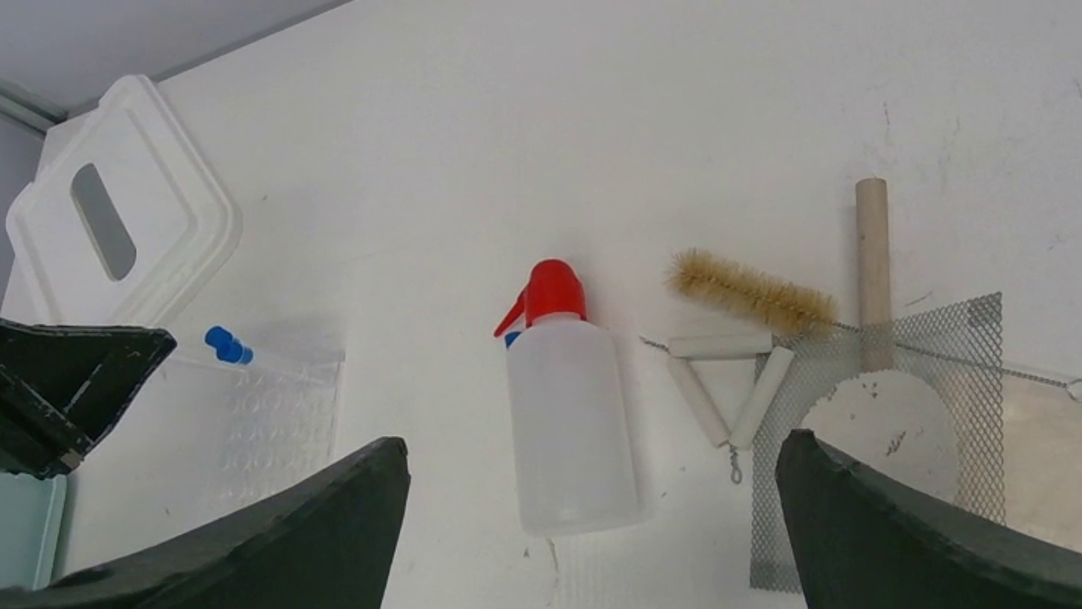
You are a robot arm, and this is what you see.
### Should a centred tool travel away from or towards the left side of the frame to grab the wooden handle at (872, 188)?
away from

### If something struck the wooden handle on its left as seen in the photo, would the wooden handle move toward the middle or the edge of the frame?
the edge

